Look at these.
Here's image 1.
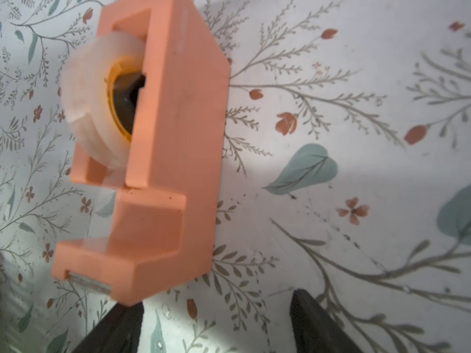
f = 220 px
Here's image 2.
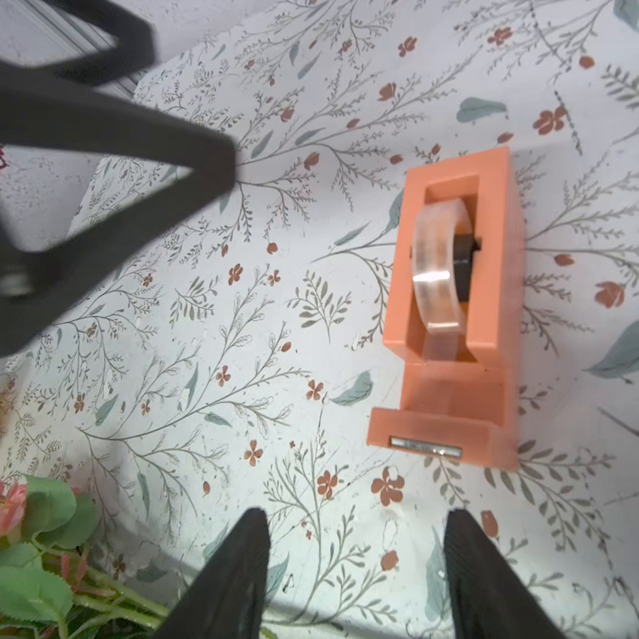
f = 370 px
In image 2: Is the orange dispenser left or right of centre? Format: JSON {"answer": "right"}
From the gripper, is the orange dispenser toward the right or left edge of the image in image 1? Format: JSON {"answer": "left"}
